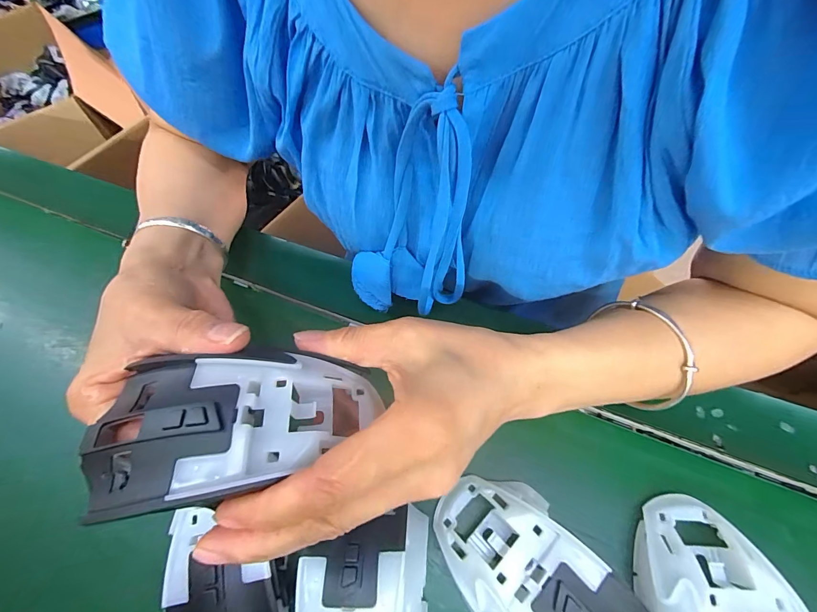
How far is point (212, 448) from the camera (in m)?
0.13
